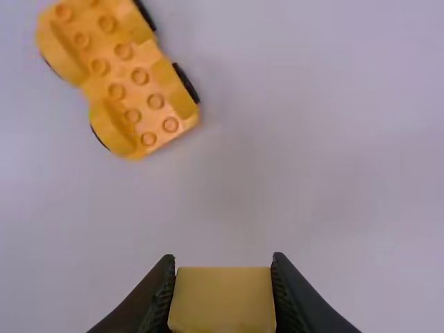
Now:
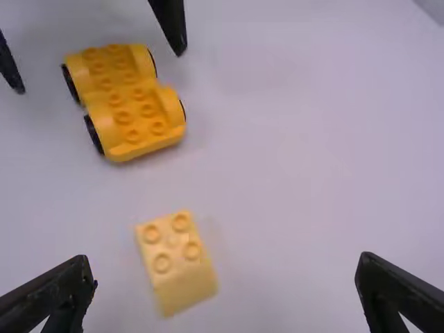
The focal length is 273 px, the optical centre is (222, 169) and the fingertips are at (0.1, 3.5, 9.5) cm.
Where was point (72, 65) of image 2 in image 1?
[49, 53]
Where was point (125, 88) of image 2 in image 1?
[121, 69]
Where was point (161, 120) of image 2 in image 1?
[171, 113]
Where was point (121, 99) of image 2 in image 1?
[122, 91]
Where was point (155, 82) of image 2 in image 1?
[154, 50]
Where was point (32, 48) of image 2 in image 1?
out of view
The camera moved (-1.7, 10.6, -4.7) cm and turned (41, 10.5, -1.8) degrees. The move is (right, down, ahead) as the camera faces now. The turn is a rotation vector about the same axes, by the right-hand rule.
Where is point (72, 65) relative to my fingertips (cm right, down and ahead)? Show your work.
Match in image 1: (49, 53)
Lens distortion: small
Corrected for the turn = (49, 53) rotated by (-41, -10.5, 1.8) degrees = (-20, 249)
Parallax in y = 249 - 65 = 184 px
Pixels from centre = 249 - 169 = 80 px
Depth = (focal length × move down - pixels from centre × move ahead) / parallax = (273 × 10.6 - 80 × (-4.7)) / 184 = (2893.8 - (-376)) / 184 = 3269.8 / 184 = 17.8 cm
Right of the camera ≈ -9.9 cm
Down from the camera ≈ -6.9 cm
Offset = (right, down, depth) - fingertips = (-9.9, -6.9, 17.8) - (0.1, 3.5, 9.5) = (-10.0, -10.4, 8.3) cm
Would the fingertips close on that exact spot? no
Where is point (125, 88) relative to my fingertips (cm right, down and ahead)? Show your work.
Match in image 1: (121, 69)
Lens distortion: small
Corrected for the turn = (121, 69) rotated by (-41, -10.5, 1.8) degrees = (58, 269)
Parallax in y = 269 - 88 = 181 px
Pixels from centre = 269 - 169 = 100 px
Depth = (focal length × move down - pixels from centre × move ahead) / parallax = (273 × 10.6 - 100 × (-4.7)) / 181 = (2893.8 - (-470)) / 181 = 3363.8 / 181 = 18.6 cm
Right of the camera = (x - centre x) × depth / focal length = (125 - 222) × 18.6 / 273 = -6.6 cm
Down from the camera = (y - centre y) × depth / focal length = (88 - 169) × 18.6 / 273 = -5.5 cm
Offset = (right, down, depth) - fingertips = (-6.6, -5.5, 18.6) - (0.1, 3.5, 9.5) = (-6.7, -9.0, 9.1) cm
Would the fingertips close on that exact spot? no
